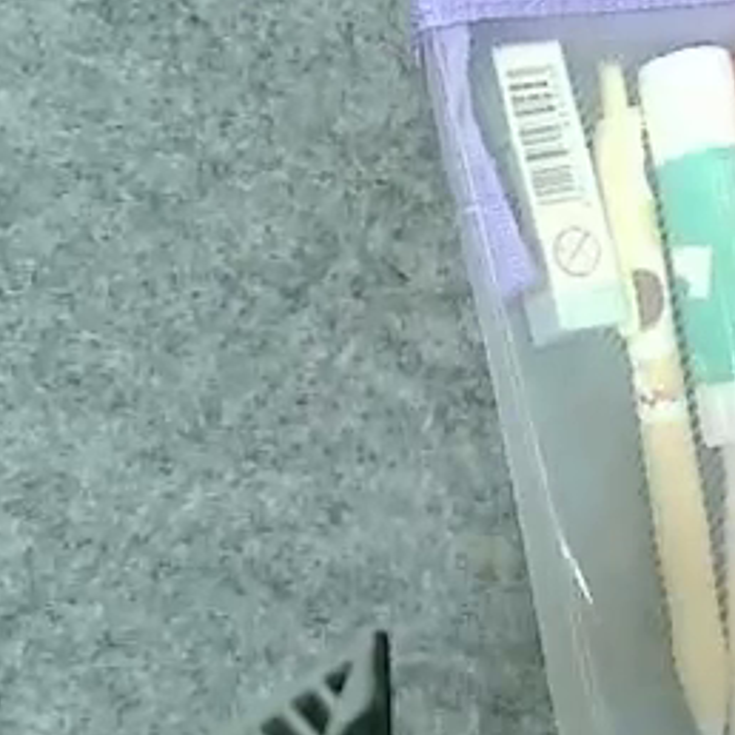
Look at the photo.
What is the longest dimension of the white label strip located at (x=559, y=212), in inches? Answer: close to 2.4 inches
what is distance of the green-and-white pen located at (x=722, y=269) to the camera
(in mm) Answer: Roughly 274 millimetres.
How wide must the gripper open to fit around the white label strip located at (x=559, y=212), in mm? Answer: Something like 15 millimetres.
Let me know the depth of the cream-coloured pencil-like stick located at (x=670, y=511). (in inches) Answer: It's roughly 10.7 inches from the lens.
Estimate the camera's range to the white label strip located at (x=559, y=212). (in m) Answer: Looks like 0.269 metres.
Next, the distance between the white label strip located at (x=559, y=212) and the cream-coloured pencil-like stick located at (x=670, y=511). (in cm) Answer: approx 6.7 centimetres
